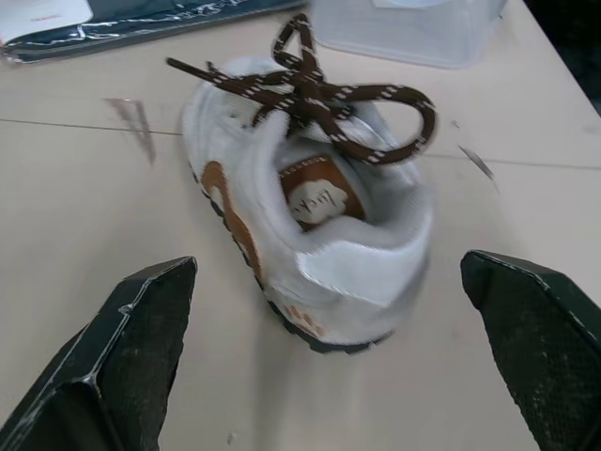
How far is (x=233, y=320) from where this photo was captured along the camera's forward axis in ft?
0.462

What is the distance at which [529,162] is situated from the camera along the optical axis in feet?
0.666

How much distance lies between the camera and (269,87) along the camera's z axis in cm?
13.2

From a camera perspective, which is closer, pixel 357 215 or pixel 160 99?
pixel 357 215

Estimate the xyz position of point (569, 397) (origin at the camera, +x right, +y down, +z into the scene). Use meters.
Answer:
(0.048, 0.030, 0.064)

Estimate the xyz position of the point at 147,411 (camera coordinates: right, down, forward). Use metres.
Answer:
(-0.029, 0.035, 0.070)

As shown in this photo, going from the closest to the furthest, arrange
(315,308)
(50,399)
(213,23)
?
(50,399) → (315,308) → (213,23)

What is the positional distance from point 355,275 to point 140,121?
0.551ft

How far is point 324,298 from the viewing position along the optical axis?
0.350 ft

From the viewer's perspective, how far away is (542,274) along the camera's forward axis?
7.5 centimetres

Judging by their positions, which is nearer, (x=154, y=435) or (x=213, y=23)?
(x=154, y=435)

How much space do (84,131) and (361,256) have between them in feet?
0.580

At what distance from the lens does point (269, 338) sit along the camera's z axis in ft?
0.455

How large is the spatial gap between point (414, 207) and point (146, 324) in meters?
0.079

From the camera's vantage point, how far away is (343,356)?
13.8 centimetres

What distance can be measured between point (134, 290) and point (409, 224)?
7.3cm

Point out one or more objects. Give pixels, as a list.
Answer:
- small white shoe [309,235]

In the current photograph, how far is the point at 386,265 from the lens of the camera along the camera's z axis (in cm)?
9.8
